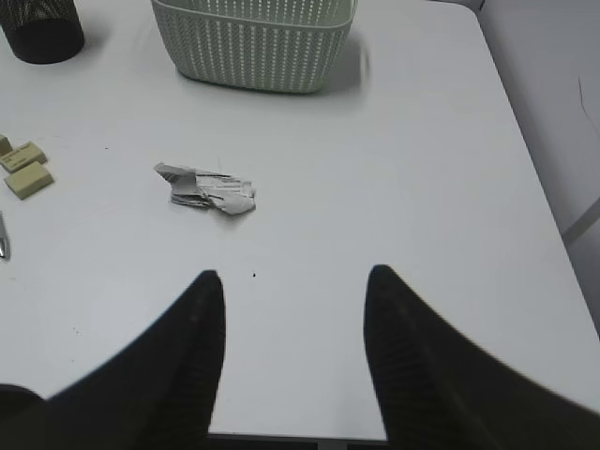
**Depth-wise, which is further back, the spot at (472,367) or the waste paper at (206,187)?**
waste paper at (206,187)

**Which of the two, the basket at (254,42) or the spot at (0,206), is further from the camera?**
basket at (254,42)

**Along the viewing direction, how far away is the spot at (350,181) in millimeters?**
439

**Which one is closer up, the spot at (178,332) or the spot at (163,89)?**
spot at (178,332)

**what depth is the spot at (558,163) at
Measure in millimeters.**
489

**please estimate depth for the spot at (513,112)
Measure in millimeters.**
524

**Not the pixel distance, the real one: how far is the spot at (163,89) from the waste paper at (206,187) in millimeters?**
151

